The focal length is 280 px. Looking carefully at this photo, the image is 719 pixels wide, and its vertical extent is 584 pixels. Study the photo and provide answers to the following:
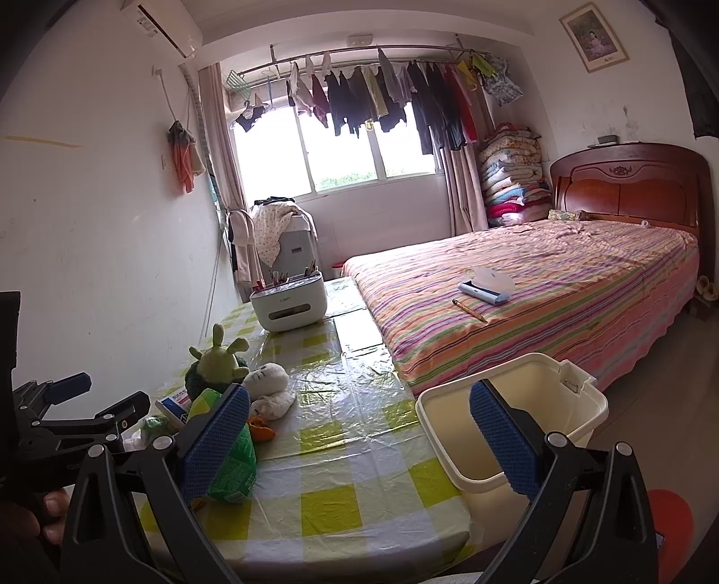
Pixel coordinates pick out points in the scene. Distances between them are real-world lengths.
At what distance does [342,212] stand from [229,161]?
1428mm

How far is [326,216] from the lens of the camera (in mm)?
2857

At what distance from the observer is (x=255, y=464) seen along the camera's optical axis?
11.03 inches

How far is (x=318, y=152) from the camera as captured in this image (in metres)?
2.68

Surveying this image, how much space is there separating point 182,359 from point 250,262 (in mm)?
1106

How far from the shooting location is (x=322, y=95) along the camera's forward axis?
1942 millimetres

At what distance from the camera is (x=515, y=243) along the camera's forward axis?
1.19 meters

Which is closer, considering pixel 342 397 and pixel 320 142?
pixel 342 397

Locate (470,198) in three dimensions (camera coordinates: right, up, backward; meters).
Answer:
(1.222, 1.178, -2.706)

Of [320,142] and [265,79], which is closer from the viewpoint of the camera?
[265,79]

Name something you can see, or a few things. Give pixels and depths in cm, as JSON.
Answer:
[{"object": "striped bed", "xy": [561, 278], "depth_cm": 61.3}, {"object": "white organiser box", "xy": [290, 303], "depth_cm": 69.6}, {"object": "cream plastic bin", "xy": [453, 426], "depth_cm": 35.4}]

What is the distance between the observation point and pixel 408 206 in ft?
9.63

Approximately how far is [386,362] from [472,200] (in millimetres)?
2825

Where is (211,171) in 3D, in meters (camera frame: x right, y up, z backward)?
(-1.036, 0.945, -1.575)

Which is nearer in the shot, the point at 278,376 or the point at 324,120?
the point at 278,376

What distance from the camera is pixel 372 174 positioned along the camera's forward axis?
2.85m

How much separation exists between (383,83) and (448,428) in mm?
2660

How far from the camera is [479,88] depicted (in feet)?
7.76
